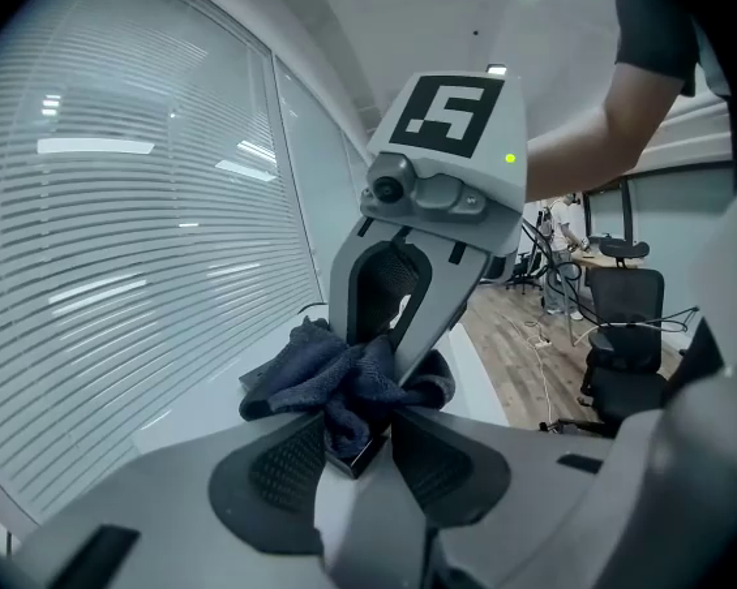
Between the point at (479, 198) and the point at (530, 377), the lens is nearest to the point at (479, 198).
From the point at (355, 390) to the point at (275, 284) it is 58.8 cm.
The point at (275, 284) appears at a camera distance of 60.4 cm.
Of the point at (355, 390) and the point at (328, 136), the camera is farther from the point at (328, 136).
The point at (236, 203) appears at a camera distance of 46.6 cm.
